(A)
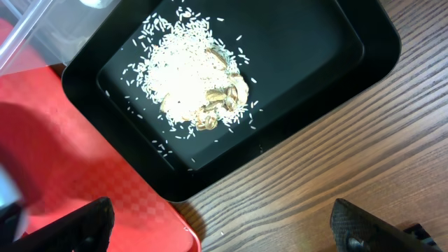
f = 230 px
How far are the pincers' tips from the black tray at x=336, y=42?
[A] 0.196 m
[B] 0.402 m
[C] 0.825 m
A
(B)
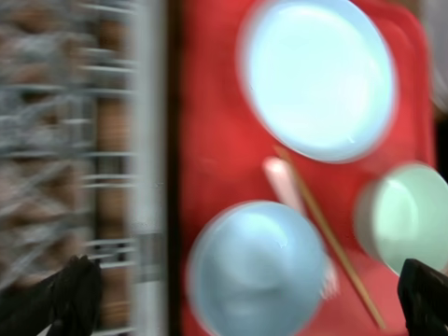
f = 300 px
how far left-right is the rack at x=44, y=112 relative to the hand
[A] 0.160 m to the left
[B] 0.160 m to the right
A
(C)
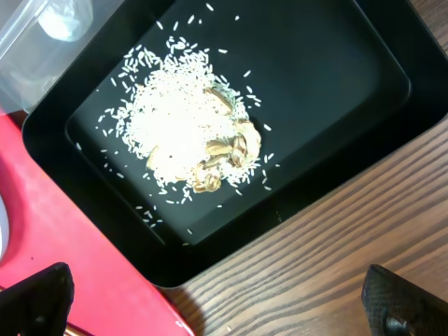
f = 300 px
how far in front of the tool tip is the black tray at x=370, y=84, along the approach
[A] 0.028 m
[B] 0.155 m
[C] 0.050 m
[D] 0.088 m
B
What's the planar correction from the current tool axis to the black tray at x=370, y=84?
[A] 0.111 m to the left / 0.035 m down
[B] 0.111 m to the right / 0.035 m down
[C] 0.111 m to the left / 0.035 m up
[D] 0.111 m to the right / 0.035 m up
D
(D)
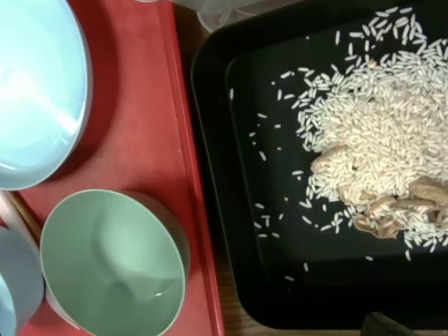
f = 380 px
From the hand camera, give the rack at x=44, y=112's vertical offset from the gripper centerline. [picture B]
0.008 m up
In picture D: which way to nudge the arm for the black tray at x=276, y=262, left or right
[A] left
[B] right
B
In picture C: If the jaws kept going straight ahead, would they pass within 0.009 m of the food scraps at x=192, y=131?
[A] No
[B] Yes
A
